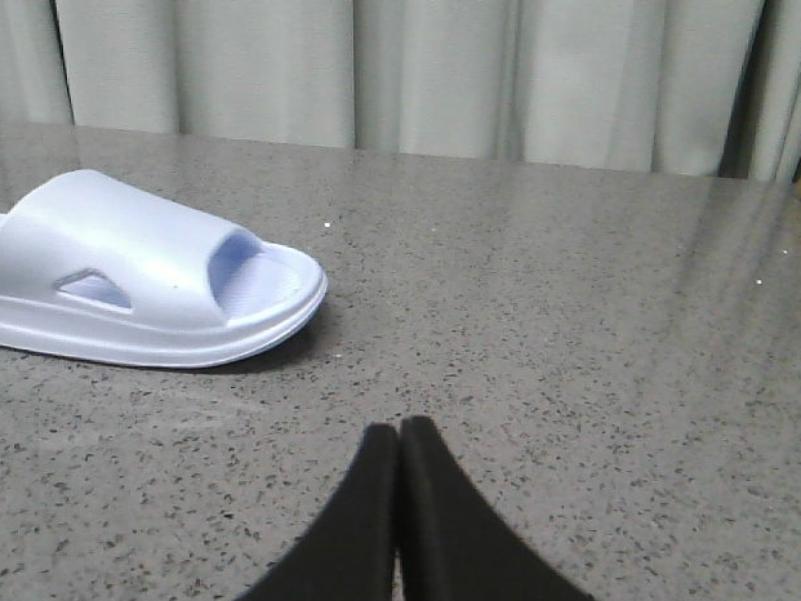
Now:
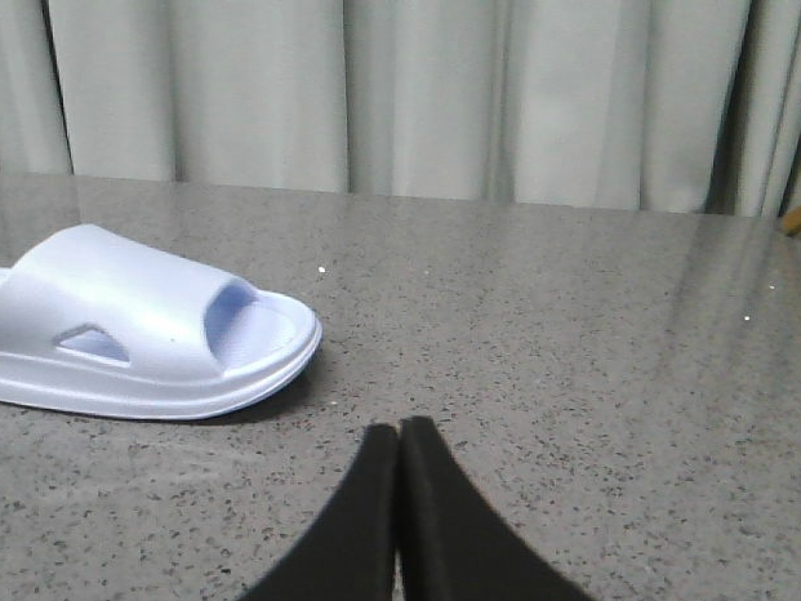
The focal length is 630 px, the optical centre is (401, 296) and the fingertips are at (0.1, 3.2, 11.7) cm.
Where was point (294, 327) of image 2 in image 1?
[299, 279]
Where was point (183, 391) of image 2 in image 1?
[186, 339]
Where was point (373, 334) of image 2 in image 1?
[379, 289]
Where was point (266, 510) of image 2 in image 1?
[269, 458]
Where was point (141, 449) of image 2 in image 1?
[143, 396]
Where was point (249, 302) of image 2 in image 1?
[254, 253]
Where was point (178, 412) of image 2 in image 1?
[181, 360]
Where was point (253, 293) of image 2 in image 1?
[258, 244]
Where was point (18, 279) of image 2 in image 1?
[17, 222]
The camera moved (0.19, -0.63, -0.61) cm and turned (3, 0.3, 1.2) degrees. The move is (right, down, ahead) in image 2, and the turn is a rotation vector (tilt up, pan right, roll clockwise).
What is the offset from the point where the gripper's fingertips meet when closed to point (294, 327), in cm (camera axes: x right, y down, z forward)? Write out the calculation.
Match in image 1: (299, 279)
Lens distortion: small
With the camera's turn undone = (299, 279) rotated by (-3, -0.3, -1.2) degrees = (296, 314)
Parallax in y = 314 − 327 = -13 px
Pixels from centre = 314 − 296 = 18 px
Depth = (focal length × move down − pixels from centre × move ahead) ÷ parallax = (630 × (-0.63) − 18 × (-0.61)) ÷ (-13) = (-396.9 − (-10.98)) ÷ (-13) = -385.92 ÷ (-13) = 29.7 cm
Right of the camera = (x − centre x) × depth ÷ focal length = (294 − 401) × 29.7 ÷ 630 = -5.0 cm
Down from the camera = (y − centre y) × depth ÷ focal length = (327 − 296) × 29.7 ÷ 630 = 1.5 cm
Offset = (right, down, depth) − fingertips = (-5.0, 1.5, 29.7) − (0.1, 3.2, 11.7) = (-5.1, -1.7, 18.0) cm
Between the fingers? no
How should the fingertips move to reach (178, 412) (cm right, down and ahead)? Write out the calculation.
Match in image 1: (181, 360)
Lens distortion: small, but the parallax is too slight for a reliable depth
Depth ≈ 26.7 cm
Right of the camera = (x − centre x) × depth ÷ focal length = (178 − 401) × 26.7 ÷ 630 = -9.5 cm
Down from the camera = (y − centre y) × depth ÷ focal length = (412 − 296) × 26.7 ÷ 630 = 4.9 cm
Offset = (right, down, depth) − fingertips = (-9.5, 4.9, 26.7) − (0.1, 3.2, 11.7) = (-9.6, 1.7, 15.0) cm
Between the fingers? no
